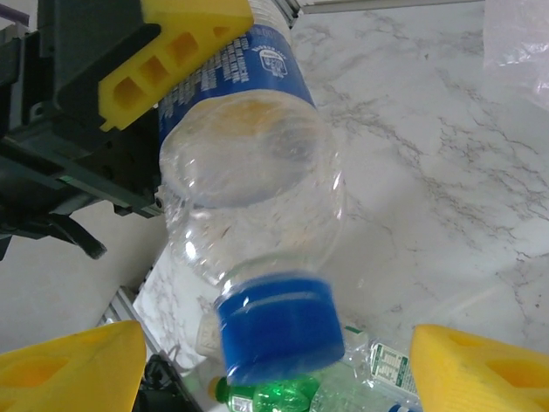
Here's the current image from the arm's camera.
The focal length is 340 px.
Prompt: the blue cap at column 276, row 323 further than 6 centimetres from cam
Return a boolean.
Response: true

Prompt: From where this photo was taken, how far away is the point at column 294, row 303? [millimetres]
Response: 90

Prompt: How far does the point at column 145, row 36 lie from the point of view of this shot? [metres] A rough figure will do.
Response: 0.10

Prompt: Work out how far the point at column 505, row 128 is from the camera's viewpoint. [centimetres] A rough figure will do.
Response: 39

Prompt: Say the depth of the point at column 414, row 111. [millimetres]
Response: 473

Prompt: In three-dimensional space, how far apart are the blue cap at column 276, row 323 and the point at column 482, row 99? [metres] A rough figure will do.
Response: 0.45

